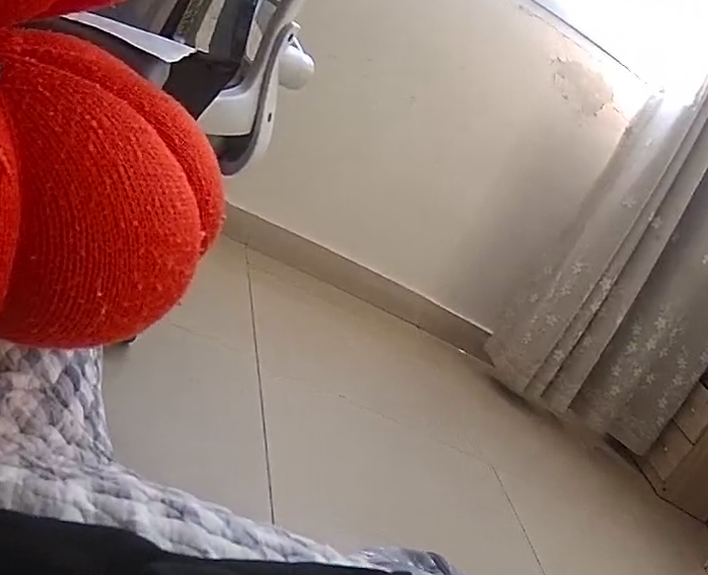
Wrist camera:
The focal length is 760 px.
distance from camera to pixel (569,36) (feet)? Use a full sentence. Along the camera's viewing axis, pixel (569,36) is 7.1ft out.
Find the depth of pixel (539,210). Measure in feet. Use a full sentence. The camera is separated from pixel (539,210) by 7.6ft.
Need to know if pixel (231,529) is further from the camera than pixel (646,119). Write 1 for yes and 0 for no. 0
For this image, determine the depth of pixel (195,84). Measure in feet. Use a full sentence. The distance between the camera and pixel (195,84) comes out to 2.9ft.
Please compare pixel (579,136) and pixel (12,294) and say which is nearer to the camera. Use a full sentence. In this photo, of pixel (579,136) and pixel (12,294), the one closer to the camera is pixel (12,294).
